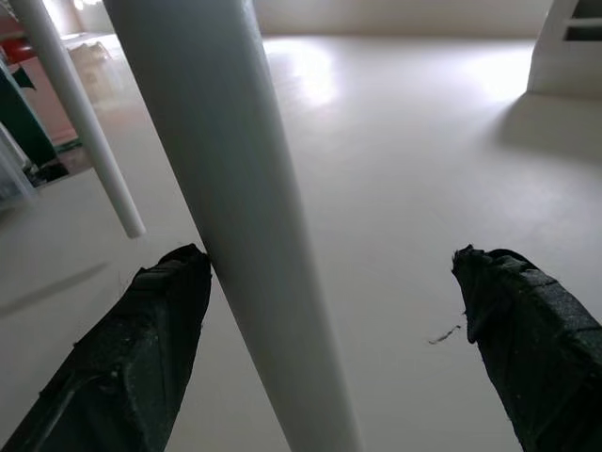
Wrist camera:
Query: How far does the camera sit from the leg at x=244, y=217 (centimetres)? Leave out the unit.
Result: 8
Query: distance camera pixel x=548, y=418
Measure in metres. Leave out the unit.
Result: 0.06
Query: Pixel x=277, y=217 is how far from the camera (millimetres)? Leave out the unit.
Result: 83
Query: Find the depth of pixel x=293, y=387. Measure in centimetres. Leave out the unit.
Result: 10
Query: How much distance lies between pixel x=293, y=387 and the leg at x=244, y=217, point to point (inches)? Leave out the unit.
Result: 2
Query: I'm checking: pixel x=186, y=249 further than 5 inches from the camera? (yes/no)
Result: no
